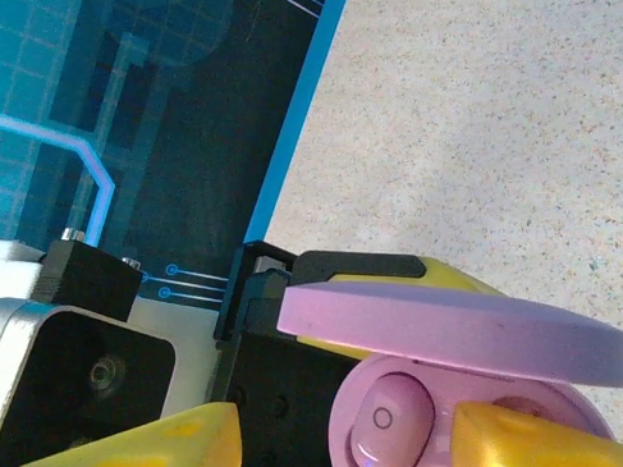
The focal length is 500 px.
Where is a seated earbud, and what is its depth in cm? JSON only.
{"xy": [381, 431], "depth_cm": 9.9}
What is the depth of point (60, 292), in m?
0.113
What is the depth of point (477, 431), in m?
0.078
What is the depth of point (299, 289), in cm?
8.5
